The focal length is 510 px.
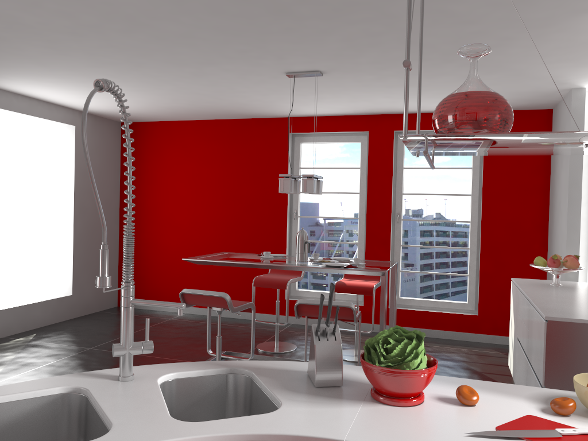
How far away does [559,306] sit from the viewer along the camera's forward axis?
3.16 m

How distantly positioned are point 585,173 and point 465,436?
423 centimetres

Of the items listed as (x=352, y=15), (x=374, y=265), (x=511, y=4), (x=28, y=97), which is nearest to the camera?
(x=511, y=4)

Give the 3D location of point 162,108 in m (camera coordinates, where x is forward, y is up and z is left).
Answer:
(6.09, 1.34, 1.58)

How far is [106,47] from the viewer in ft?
12.4

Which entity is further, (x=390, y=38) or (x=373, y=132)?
(x=373, y=132)

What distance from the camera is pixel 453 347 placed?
550cm

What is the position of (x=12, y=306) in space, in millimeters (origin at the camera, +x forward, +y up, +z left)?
(5556, -937, 3073)

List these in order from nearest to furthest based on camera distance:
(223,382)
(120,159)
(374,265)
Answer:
(223,382)
(374,265)
(120,159)

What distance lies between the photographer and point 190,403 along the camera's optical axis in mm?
1716

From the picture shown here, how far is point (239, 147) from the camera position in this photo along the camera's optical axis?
21.7 ft

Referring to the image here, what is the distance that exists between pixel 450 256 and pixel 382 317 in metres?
2.47

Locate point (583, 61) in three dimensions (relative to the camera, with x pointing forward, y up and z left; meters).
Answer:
(3.79, 1.19, -2.16)

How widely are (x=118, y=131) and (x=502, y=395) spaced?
6587 millimetres

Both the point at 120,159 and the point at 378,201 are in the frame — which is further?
the point at 120,159

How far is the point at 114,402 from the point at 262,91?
4.02 m

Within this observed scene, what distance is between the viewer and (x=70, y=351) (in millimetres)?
4961

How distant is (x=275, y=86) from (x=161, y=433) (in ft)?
13.2

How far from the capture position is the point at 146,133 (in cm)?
704

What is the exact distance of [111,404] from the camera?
1413 mm

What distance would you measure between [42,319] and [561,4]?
19.2 feet

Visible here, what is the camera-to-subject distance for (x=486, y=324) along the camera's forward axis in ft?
18.8

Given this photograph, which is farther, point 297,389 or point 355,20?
point 355,20
